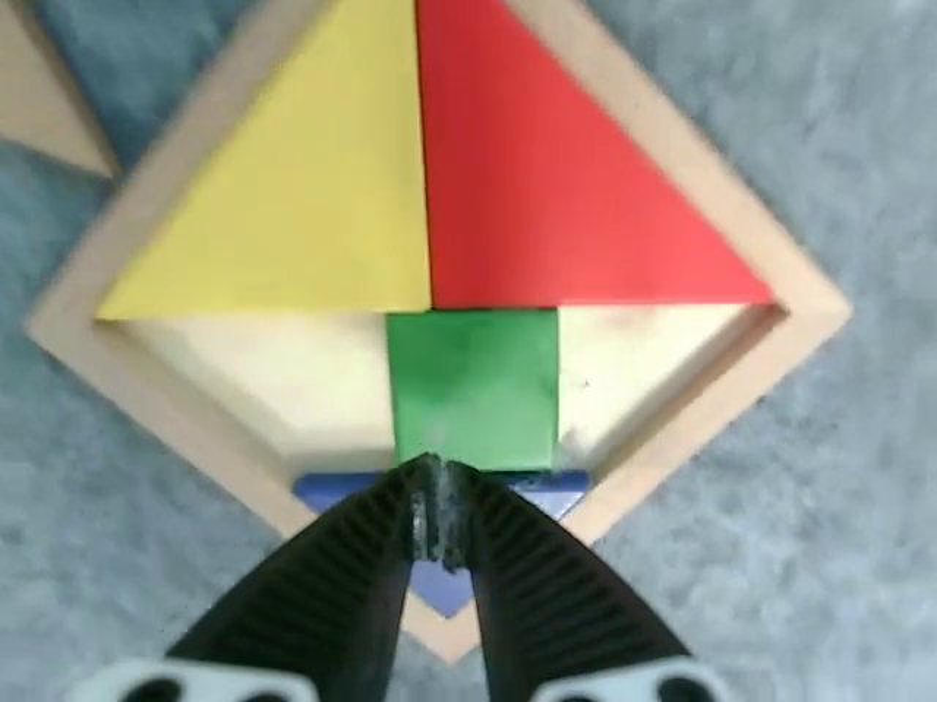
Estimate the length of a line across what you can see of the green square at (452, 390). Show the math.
Physical size ≈ 3.5 cm
Opposite edges: (393, 390), (557, 390)
Apparent size = 557 - 393 = 164 px
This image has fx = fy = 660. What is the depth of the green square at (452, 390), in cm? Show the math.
Distance from the camera = focal length * physical size / apparent size = 660 * 3.5 / 164 = 14.1 cm
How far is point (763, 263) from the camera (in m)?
0.129
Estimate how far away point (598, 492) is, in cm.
14.5
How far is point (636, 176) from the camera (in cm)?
12.4
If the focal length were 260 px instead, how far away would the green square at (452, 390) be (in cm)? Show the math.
Distance from the camera = focal length * physical size / apparent size = 260 * 3.5 / 164 = 5.5 cm
